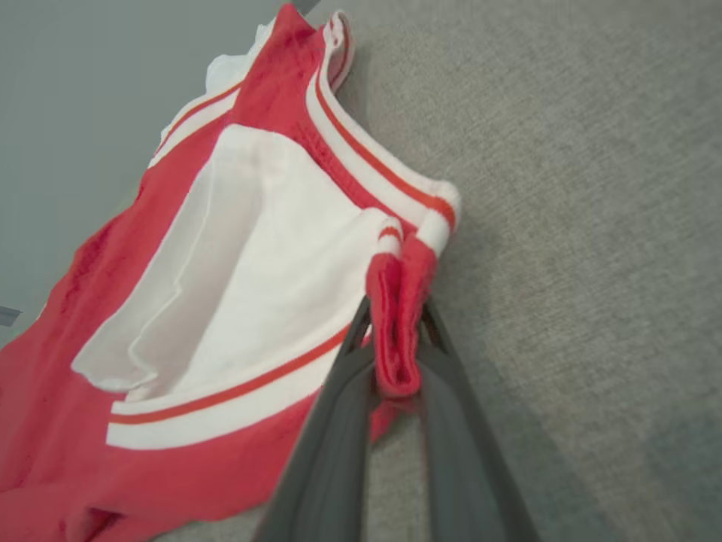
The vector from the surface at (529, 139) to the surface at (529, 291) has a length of 5 cm.
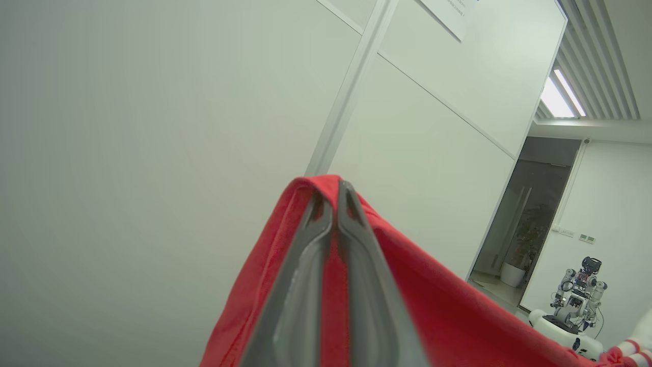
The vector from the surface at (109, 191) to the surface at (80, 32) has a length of 32 cm.
